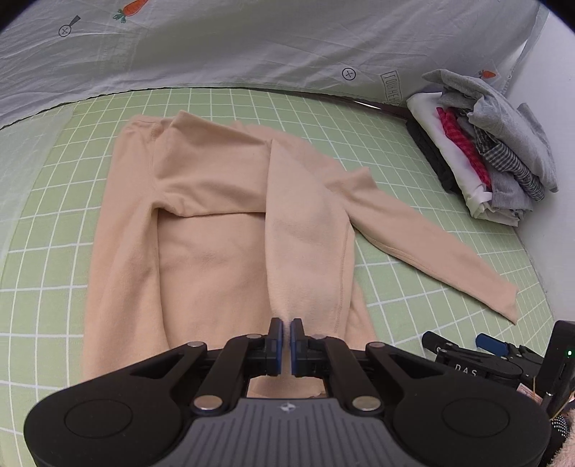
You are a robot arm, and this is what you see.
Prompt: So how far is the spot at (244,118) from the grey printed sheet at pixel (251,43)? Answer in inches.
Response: roughly 7 in

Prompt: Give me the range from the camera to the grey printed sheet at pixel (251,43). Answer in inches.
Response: roughly 15 in

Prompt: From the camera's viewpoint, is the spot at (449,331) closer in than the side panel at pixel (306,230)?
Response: no

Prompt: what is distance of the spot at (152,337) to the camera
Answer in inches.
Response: roughly 7 in

